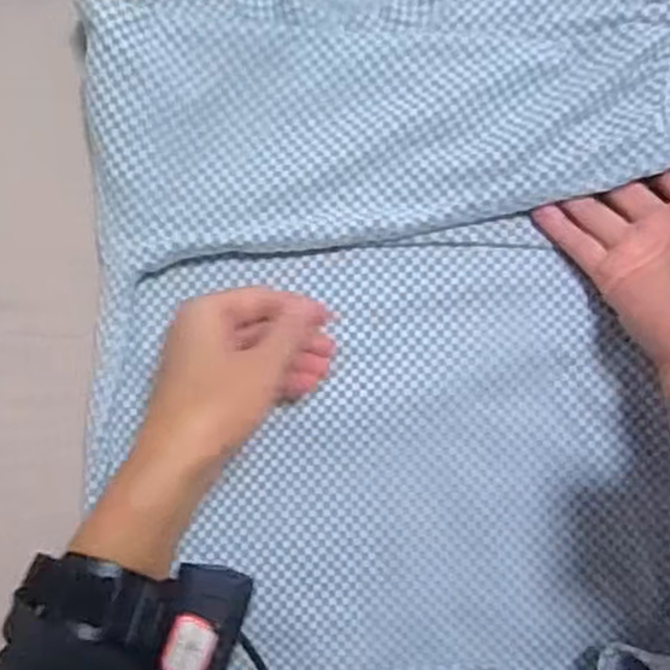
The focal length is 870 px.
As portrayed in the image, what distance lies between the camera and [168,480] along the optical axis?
1.282 feet

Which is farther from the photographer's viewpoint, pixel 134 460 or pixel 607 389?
pixel 607 389

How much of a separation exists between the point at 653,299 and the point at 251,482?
241 millimetres

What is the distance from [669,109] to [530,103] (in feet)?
0.25

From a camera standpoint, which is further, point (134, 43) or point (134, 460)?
point (134, 43)

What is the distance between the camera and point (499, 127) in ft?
1.71

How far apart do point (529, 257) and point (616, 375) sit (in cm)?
8.5

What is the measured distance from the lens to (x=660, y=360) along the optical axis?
45.9cm

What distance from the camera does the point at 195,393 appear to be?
413mm

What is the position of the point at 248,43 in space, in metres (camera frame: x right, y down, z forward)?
(-0.051, -0.167, 0.525)

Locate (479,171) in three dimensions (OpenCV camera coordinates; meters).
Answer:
(0.081, -0.091, 0.516)

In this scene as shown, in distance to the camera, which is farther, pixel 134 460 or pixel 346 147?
pixel 346 147

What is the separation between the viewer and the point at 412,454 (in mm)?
515

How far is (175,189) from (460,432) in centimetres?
21.8

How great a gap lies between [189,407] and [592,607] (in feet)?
0.89

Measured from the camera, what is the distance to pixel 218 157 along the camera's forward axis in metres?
0.52

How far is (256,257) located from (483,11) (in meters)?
0.19

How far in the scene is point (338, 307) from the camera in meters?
0.53

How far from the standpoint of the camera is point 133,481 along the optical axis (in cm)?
39.0

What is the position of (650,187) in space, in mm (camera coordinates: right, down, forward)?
(177, -82, 517)

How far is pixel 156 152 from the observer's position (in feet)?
1.68
